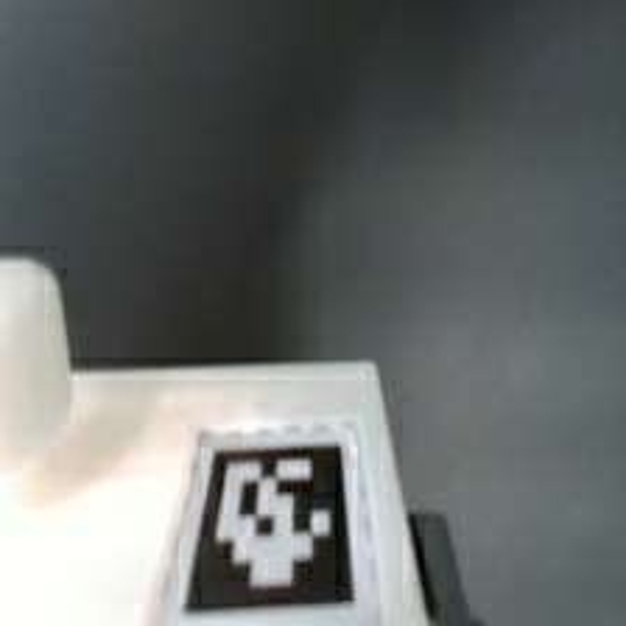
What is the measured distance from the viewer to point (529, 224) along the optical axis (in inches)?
4.90

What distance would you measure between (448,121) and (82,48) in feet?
0.31

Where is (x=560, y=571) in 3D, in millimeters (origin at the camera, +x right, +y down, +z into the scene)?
(82, 50, 149)

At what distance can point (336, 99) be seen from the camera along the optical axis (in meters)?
0.12

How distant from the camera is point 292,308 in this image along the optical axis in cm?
12.8

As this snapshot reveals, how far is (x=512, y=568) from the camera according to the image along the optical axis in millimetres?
148

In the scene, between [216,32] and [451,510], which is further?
[451,510]

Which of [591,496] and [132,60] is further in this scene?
[591,496]

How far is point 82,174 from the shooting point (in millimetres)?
120

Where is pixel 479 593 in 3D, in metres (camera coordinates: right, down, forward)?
(0.055, 0.054, 0.150)

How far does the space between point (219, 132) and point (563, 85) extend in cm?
9.1

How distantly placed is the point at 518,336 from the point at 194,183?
0.318 feet

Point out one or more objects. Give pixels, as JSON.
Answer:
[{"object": "tag", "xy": [272, 523]}]

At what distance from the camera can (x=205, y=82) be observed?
0.378 feet

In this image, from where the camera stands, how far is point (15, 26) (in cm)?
11.2

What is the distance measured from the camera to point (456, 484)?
141 mm

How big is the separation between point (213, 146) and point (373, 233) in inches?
1.80
